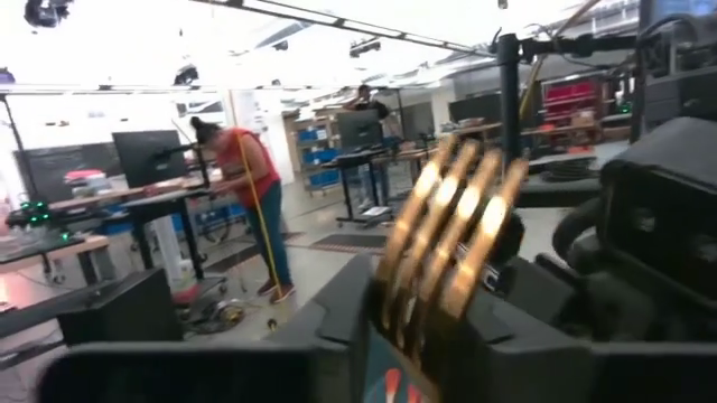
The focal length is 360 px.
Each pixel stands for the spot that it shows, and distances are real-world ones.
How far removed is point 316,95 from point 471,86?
238.8 centimetres

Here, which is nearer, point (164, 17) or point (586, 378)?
point (586, 378)

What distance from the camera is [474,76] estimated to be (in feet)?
18.06

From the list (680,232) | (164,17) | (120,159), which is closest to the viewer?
(680,232)

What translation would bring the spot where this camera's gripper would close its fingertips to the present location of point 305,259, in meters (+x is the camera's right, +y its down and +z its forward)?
(-0.598, 0.548, 3.676)

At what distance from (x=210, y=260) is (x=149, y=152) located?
144.2cm

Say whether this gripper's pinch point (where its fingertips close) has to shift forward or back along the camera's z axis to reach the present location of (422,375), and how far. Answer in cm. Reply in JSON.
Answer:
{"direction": "back", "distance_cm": 2.7}

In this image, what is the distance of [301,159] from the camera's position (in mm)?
5901

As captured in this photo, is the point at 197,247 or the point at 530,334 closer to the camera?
the point at 530,334

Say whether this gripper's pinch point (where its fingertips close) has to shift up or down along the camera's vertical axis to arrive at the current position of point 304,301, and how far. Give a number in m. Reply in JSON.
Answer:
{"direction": "down", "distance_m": 0.733}

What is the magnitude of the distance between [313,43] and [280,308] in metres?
4.15

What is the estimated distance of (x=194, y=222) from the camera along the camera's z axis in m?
3.40

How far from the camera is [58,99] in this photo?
13.570 ft

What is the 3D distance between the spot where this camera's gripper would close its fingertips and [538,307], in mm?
71

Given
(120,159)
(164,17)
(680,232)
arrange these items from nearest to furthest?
(680,232) → (120,159) → (164,17)

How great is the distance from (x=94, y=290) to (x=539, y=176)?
2376mm

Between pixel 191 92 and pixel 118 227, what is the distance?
2.81m

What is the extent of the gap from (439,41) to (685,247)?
5796 mm

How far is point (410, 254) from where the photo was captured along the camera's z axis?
7.6 centimetres

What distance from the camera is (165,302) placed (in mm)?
2319

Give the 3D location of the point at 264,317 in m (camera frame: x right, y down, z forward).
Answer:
(-0.710, 0.826, 2.655)

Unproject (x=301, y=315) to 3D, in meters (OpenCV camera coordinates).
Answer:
(-0.011, 0.021, 0.068)

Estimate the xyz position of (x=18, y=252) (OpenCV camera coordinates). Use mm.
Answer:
(-1945, 270, 2035)

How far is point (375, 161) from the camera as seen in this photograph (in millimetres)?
4640

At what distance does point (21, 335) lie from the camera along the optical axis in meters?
2.32

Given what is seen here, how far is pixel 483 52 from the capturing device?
5.46m
